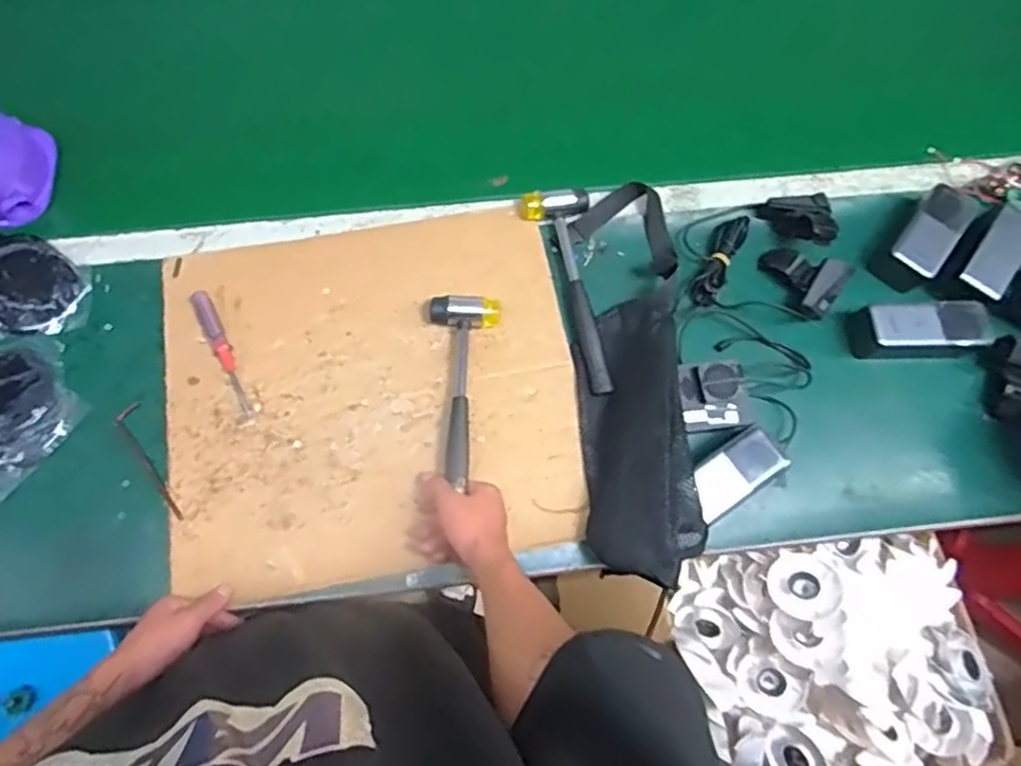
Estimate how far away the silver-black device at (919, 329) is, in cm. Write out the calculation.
Endpoints: (845, 333), (992, 325)
True size ≈ 16.5 cm
Size in pixels = √((992 - 845)² + (333 - 325)²) = 147 px
Focal length ≈ 660 px
Depth = focal length · true size / size in pixels = 660 · 16.5 / 147 = 74.1 cm
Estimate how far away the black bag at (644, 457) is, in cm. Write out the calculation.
Endpoints: (618, 304), (664, 589)
True size ≈ 29.7 cm
Size in pixels = √((664 - 618)² + (589 - 304)²) = 289 px
Depth = focal length · true size / size in pixels = 660 · 29.7 / 289 = 67.8 cm
